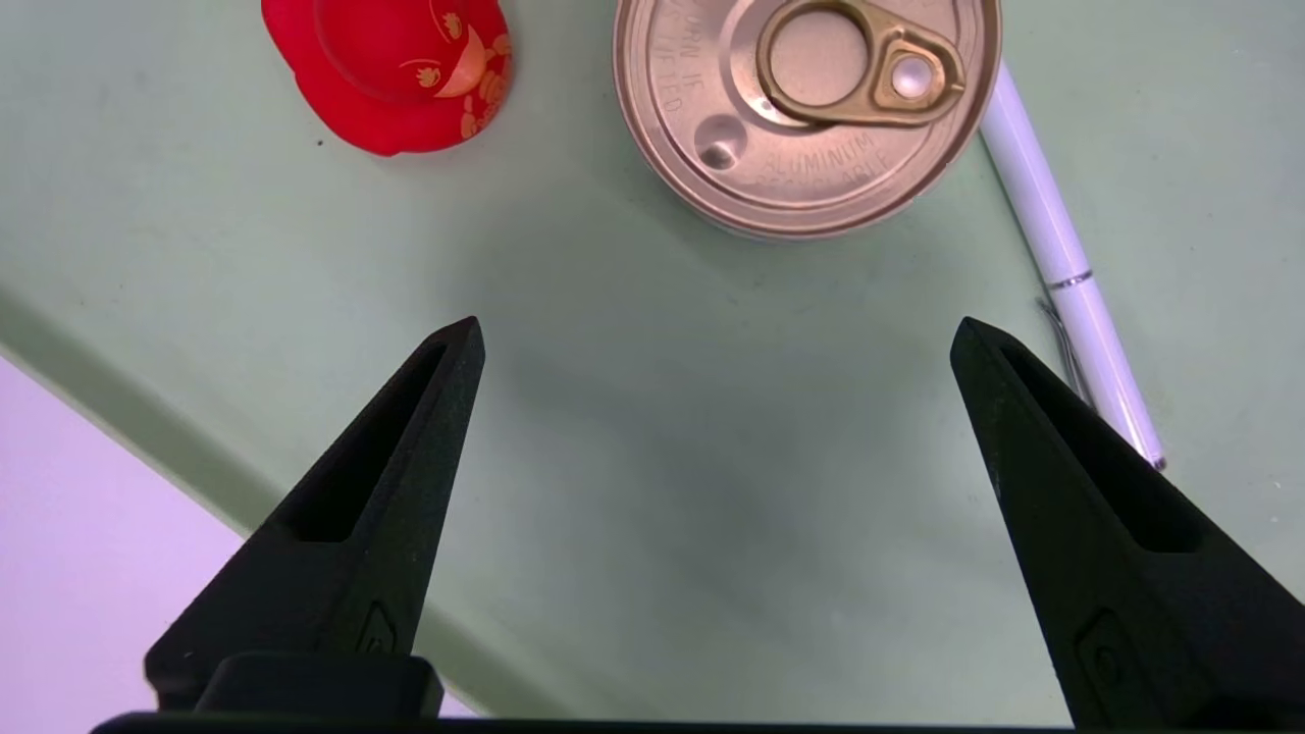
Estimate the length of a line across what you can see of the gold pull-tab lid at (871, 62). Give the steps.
Actual size ≈ 3.6 cm
Edges: (755, 60), (961, 65)
Size in pixels = √((961 − 755)² + (65 − 60)²) = 206 px
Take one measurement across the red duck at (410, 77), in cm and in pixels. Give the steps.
Actual size ≈ 4.5 cm
Edges: (294, 77), (511, 77)
Size in pixels = 511 − 294 = 217 px
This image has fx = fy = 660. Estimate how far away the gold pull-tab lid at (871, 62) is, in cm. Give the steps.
Depth = focal length × actual size / size in pixels = 660 × 3.6 / 206 = 11.5 cm
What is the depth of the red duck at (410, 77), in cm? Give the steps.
Depth = focal length × actual size / size in pixels = 660 × 4.5 / 217 = 13.7 cm
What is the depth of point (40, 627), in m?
0.181
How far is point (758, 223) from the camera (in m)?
0.122
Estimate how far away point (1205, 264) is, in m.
0.148
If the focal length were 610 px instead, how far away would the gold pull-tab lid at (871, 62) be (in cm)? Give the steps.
Depth = focal length × actual size / size in pixels = 610 × 3.6 / 206 = 10.7 cm
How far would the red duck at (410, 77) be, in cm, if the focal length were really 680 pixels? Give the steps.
Depth = focal length × actual size / size in pixels = 680 × 4.5 / 217 = 14.1 cm
